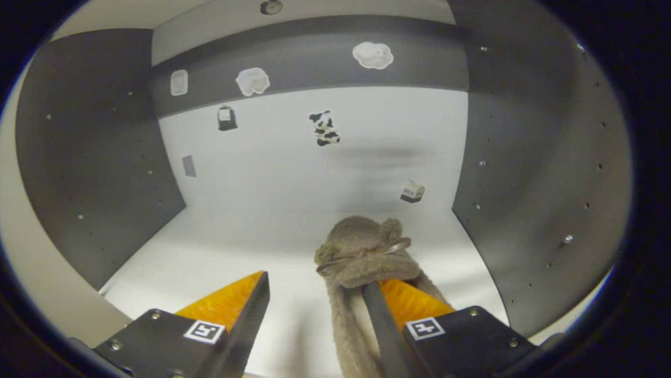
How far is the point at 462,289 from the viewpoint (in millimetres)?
186

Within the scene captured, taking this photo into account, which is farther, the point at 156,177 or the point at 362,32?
the point at 156,177

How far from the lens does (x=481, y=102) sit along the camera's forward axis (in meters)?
0.205

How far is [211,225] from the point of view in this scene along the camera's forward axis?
315 mm

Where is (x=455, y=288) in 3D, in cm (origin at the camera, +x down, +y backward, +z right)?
(12.5, -19.0, 13.7)

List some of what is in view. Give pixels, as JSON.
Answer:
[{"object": "shoe", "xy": [364, 261]}]

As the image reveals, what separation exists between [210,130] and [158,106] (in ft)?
0.430

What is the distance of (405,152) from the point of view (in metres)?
0.287

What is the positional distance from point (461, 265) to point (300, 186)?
262mm

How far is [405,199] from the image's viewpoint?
0.327m

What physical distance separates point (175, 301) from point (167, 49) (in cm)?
42.8

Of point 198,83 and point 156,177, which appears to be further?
point 156,177

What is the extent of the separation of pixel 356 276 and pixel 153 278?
277 millimetres

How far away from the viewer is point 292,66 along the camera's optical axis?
23.1 centimetres

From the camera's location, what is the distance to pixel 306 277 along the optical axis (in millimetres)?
229

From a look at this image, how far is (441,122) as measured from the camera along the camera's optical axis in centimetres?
26.1

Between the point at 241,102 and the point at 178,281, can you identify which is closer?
the point at 178,281

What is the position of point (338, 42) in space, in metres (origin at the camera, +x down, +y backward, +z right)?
(-0.207, -0.212, 0.009)
